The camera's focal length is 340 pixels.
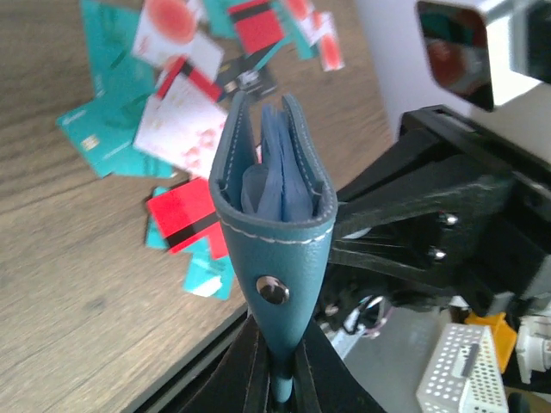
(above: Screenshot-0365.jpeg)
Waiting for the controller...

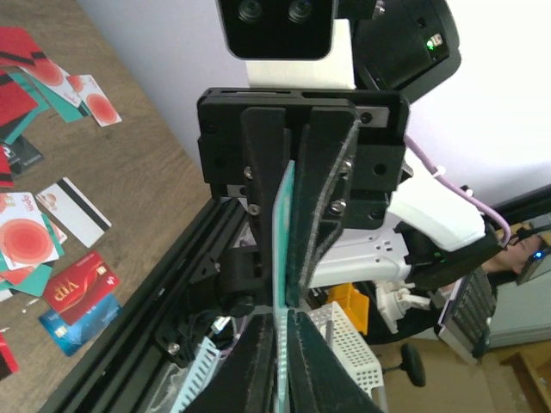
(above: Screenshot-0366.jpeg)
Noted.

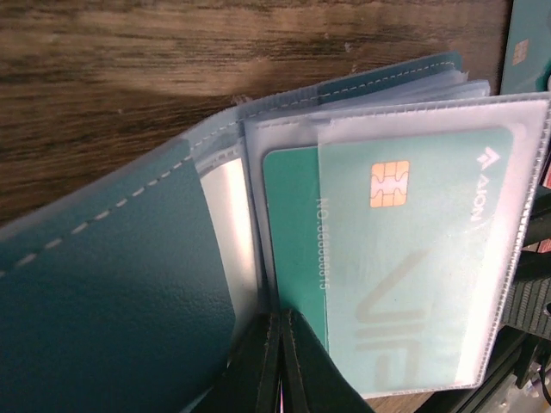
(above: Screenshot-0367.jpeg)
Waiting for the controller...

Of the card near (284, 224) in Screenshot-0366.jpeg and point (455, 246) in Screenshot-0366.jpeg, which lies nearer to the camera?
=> The card near (284, 224) in Screenshot-0366.jpeg.
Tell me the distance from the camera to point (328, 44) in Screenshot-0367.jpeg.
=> About 0.081 meters.
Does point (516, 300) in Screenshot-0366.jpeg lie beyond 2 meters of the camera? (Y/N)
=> Y.
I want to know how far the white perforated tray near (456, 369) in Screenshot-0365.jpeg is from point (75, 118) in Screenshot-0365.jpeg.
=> About 0.721 meters.
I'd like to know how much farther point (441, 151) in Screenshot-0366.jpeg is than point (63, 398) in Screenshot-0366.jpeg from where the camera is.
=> About 0.323 meters.
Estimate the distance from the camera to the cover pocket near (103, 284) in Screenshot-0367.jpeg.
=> About 0.056 meters.
